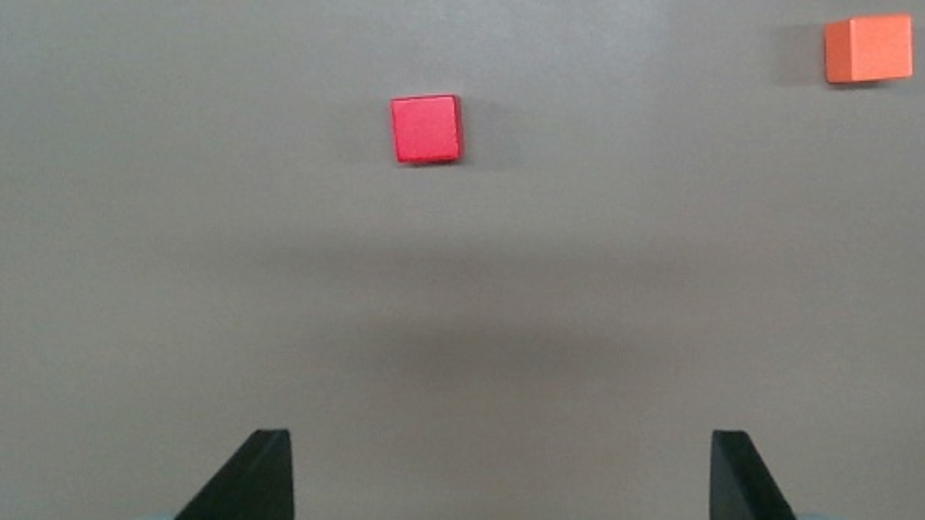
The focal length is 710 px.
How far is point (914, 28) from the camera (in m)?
0.59
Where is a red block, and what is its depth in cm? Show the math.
Location: (425, 123)
Opposite edges: (392, 129), (460, 129)
Span in the image = 460 - 392 = 68 px
Physical span ≈ 5.1 cm
Distance from the camera = focal length · physical span / span in the image = 710 · 5.1 / 68 = 53.2 cm
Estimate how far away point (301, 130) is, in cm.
57.9
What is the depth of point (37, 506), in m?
0.60
